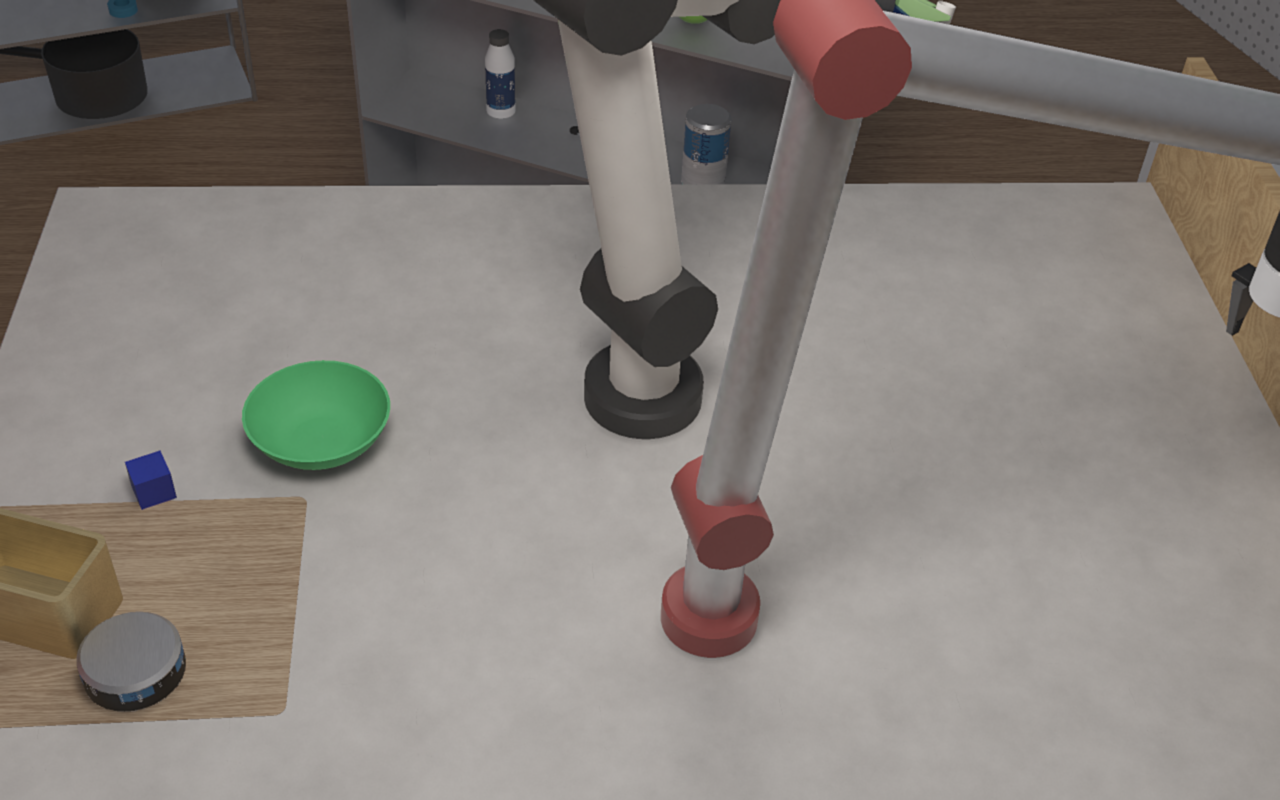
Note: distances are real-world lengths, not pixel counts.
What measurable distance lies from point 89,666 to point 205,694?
9.7cm

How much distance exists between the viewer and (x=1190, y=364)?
1.639 m

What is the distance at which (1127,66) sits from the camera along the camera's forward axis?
1.046m

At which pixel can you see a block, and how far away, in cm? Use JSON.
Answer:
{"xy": [151, 479], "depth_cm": 140.7}

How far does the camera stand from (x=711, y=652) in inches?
51.89

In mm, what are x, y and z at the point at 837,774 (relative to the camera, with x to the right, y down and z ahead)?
(164, 310, 1247)

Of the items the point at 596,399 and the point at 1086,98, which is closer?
the point at 1086,98

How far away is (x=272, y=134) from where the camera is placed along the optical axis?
320.7cm

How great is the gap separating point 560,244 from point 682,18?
0.504 meters

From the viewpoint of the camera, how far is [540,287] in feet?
5.540

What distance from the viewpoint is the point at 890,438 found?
1.537 m

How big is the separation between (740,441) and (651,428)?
0.344m

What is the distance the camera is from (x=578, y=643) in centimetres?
133.4

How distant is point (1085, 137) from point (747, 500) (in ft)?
7.835

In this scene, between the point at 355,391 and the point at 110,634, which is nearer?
the point at 110,634

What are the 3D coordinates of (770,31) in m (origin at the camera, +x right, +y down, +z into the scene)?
(0.123, -0.348, 1.420)

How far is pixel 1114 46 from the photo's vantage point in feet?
11.876

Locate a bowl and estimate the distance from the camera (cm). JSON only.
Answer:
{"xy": [316, 414], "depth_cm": 152.2}

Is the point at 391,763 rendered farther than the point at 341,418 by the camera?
No
